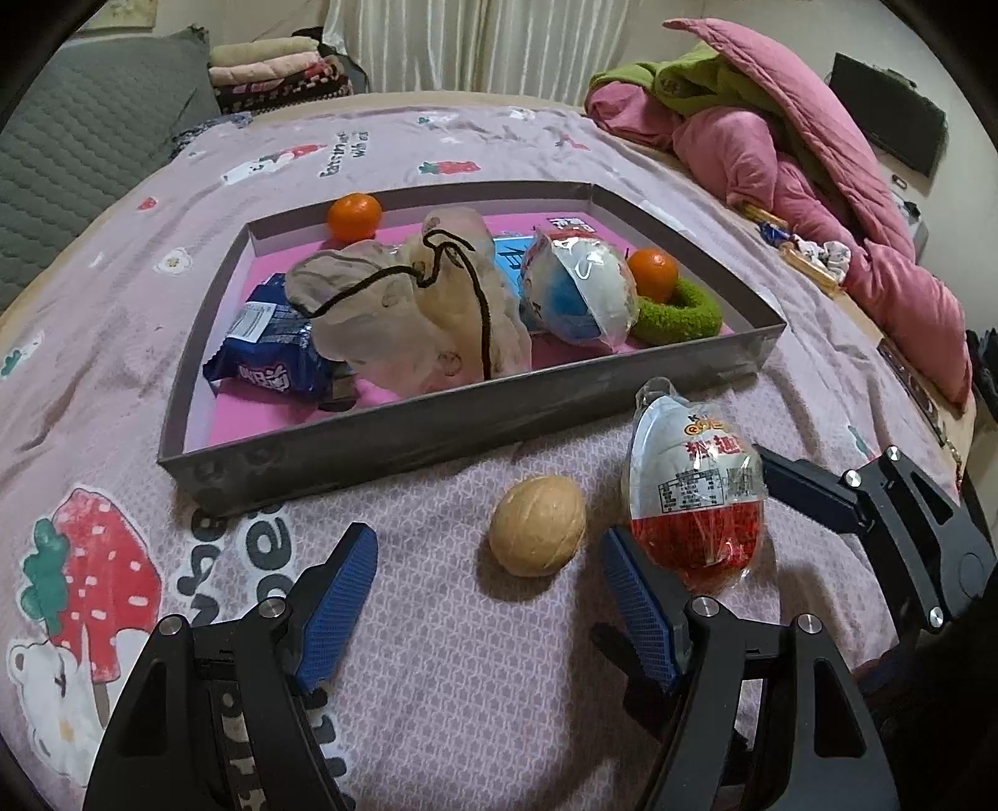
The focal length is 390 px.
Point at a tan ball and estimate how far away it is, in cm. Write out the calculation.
Location: (538, 522)
Endpoints: (537, 477), (537, 576)
Size in the image = 576 - 477 = 99 px
Physical size ≈ 3.0 cm
Distance = focal length * physical size / size in the image = 390 * 3.0 / 99 = 11.8 cm
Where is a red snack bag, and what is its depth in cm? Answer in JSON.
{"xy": [694, 491], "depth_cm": 9.7}
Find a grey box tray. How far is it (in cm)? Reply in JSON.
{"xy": [348, 448], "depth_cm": 11.7}
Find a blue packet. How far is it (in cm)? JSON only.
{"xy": [268, 350], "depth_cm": 13.5}
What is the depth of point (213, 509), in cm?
11.4
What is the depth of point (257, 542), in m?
0.111
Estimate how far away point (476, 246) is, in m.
0.130
